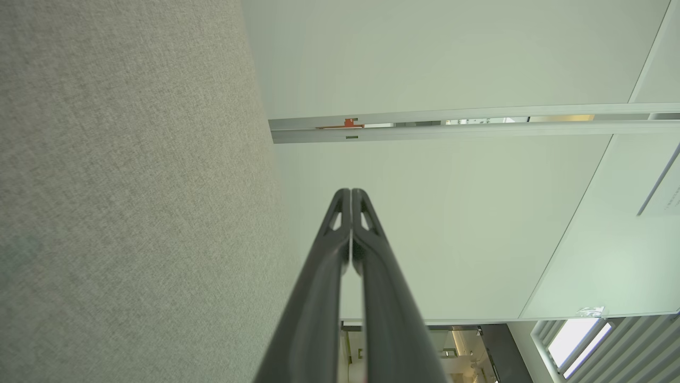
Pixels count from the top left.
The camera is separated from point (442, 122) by 28.3 inches.
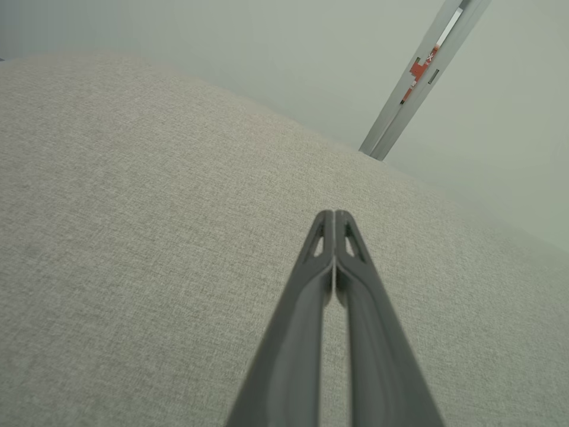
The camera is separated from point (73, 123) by 10.3 inches.
